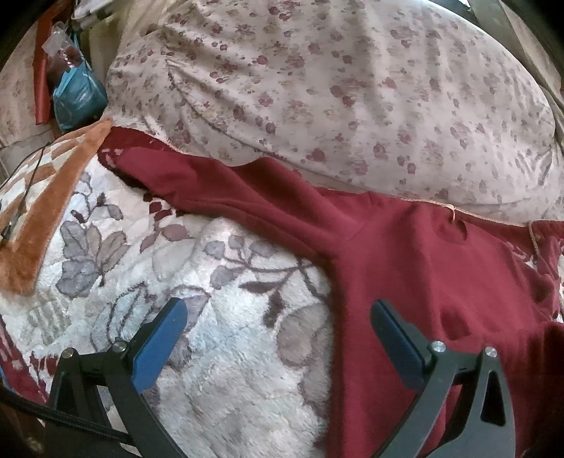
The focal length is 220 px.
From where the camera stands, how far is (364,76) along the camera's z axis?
0.299 m

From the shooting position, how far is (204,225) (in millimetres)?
261

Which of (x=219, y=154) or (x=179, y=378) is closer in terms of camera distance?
(x=179, y=378)

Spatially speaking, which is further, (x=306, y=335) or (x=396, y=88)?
(x=396, y=88)

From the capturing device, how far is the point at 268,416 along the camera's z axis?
105 mm

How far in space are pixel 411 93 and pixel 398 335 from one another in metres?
0.433

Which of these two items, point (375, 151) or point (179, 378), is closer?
point (179, 378)

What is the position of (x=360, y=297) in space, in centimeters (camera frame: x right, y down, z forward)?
(6.4, 4.8, 15.6)

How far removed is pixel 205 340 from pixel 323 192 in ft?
0.953

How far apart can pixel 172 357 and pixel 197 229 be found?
0.538ft

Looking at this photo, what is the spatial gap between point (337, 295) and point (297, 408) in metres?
0.094

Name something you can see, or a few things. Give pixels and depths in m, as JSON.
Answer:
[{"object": "sweater", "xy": [405, 254], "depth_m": 0.178}, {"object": "blanket", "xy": [219, 317], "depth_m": 0.160}, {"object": "pillow", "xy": [335, 92], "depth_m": 0.323}]

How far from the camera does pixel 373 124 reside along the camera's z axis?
0.321 m

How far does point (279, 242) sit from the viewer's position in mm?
220

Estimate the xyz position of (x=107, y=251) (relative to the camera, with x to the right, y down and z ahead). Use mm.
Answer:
(-231, 21, 224)

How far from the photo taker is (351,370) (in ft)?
0.386

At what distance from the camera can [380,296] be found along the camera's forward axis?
155 mm

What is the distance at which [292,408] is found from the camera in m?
0.109
